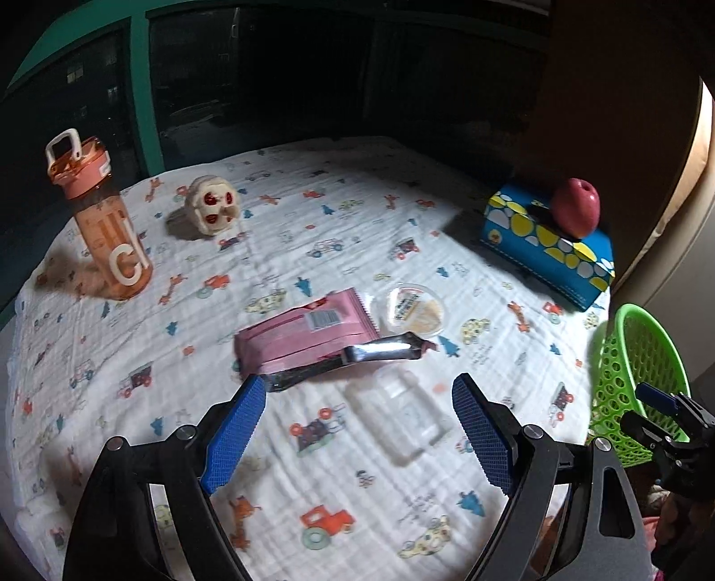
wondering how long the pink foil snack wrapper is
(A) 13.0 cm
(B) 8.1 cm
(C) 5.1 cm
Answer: (A)
